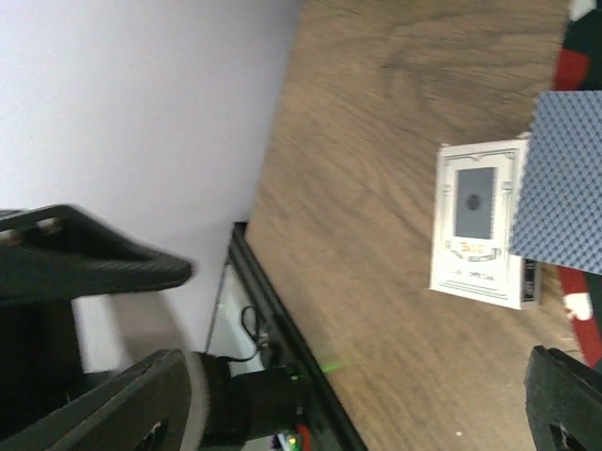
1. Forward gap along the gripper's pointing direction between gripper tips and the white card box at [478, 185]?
159 mm.
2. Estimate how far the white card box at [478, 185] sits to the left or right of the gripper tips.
69 mm right.
